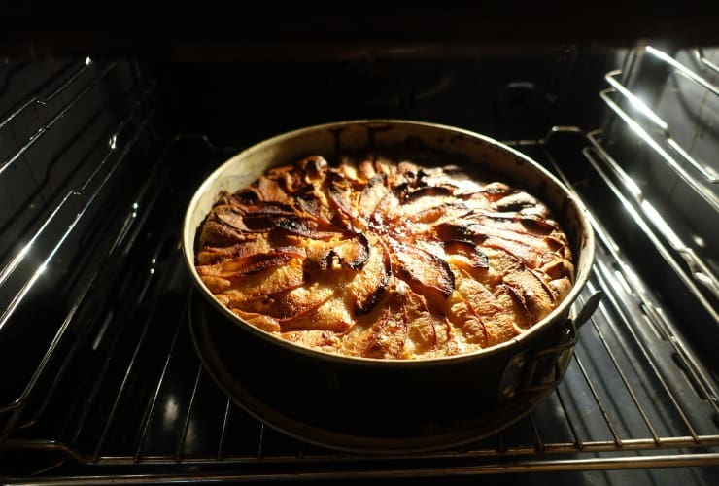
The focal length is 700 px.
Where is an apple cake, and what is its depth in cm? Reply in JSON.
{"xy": [386, 256], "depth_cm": 46.8}
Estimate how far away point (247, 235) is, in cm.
49.0
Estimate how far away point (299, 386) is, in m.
0.41
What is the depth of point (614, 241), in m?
0.61
